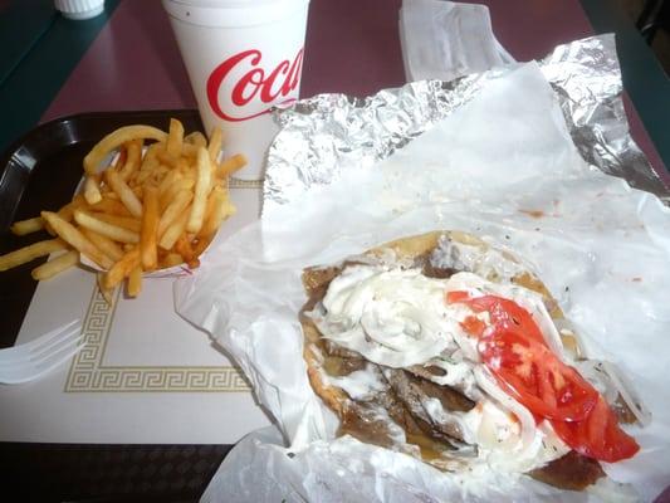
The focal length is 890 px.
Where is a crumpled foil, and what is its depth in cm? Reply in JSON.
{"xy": [429, 103], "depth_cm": 54.5}
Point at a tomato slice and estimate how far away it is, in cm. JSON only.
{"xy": [544, 379], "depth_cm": 44.9}
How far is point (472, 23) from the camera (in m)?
0.661
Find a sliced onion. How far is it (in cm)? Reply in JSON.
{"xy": [508, 405], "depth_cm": 44.2}
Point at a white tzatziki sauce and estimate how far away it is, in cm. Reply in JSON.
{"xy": [441, 342], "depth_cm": 45.7}
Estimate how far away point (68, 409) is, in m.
0.467
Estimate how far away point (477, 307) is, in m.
0.467
